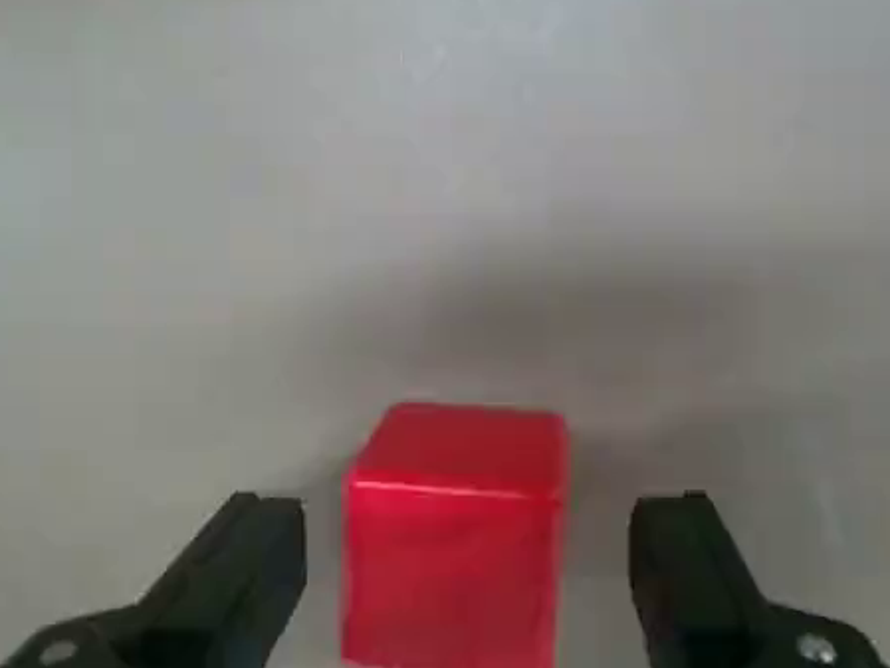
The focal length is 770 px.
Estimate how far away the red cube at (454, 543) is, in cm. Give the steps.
Real size: about 4.7 cm
Edges: (341, 534), (561, 552)
Apparent size = sqrt((561 - 341)^2 + (552 - 534)^2) = 221 px
Depth = focal length * real size / apparent size = 770 * 4.7 / 221 = 16.4 cm
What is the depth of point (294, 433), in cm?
21.5
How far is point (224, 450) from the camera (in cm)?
21.7
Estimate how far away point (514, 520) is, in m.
0.159
